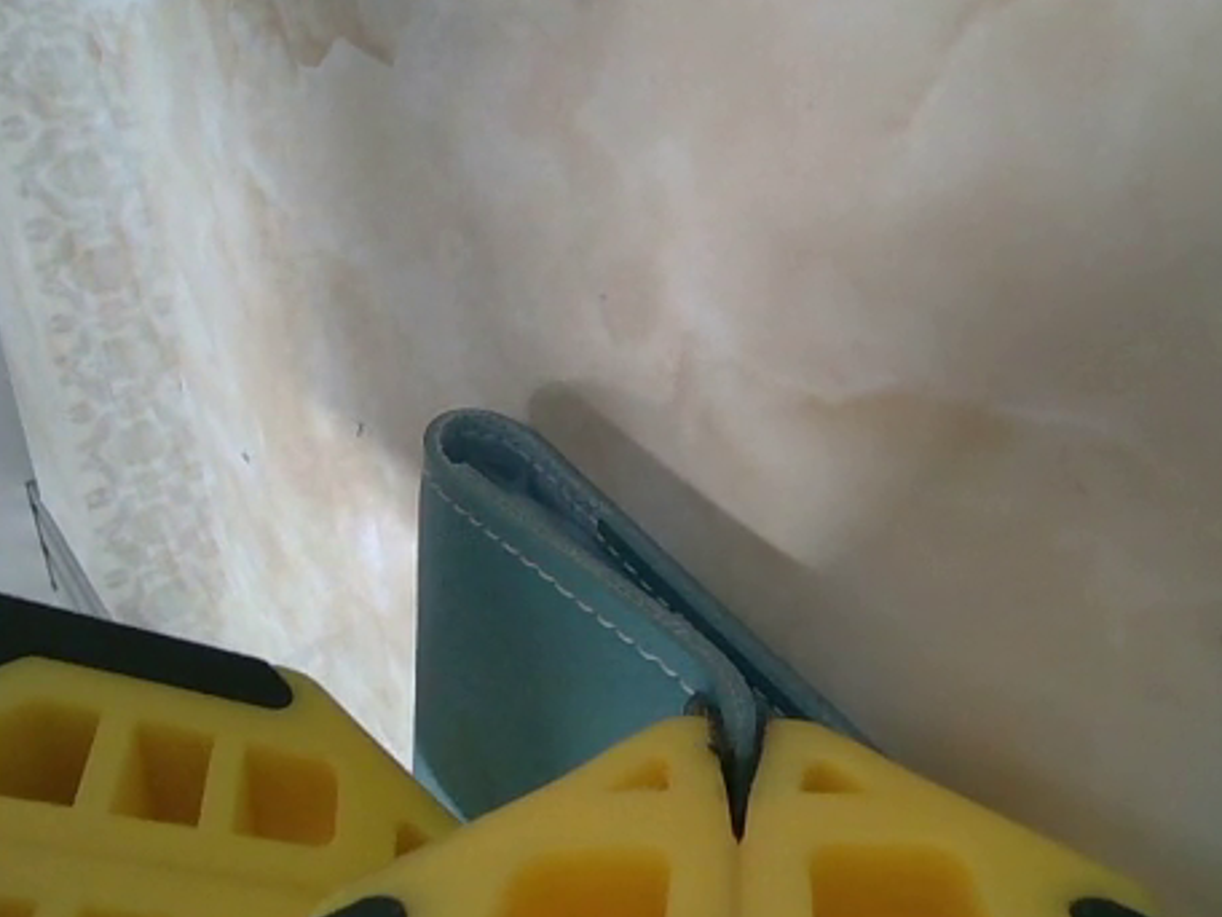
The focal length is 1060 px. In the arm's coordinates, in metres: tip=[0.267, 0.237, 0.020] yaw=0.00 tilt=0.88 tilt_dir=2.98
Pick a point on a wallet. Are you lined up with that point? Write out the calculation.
Wallet: at (566, 634)
Going straight down, the gripper lands at: (823, 736)
Gap right in the picture ≈ -0.024 m
Gap up in the picture ≈ 0.005 m
Picture right, in the arm's axes = (cos(yaw), sin(yaw)) = (cos(0.00), sin(0.00)) = (1.000, 0.000)
Picture up, in the arm's axes = (-sin(yaw), cos(yaw)) = (0.000, 1.000)
Move = gap right × picture right + gap up × picture up = -0.024 × (1.000, 0.000) + 0.005 × (0.000, 1.000) = (-0.024, 0.005) m
New position = tip + move = (0.267, 0.237) + (-0.024, 0.005) = (0.243, 0.242) m
Distance to move = √((-0.024)² + 0.005²) = 0.025 m
Lined up (within 0.02 m)? 0.025 ≥ 0.02, so no
